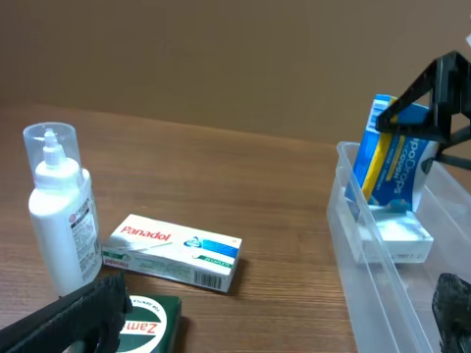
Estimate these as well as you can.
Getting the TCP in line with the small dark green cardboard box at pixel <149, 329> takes 9.3 centimetres left and 12.3 centimetres down.
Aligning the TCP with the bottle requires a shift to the left.
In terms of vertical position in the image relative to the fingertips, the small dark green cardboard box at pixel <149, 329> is further down.
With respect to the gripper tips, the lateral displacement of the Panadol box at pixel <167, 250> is 10.4 centimetres left.
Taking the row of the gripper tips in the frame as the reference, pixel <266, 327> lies below it.
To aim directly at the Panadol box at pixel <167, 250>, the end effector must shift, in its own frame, down.
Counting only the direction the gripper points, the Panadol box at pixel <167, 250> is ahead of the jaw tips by 15.8 centimetres.
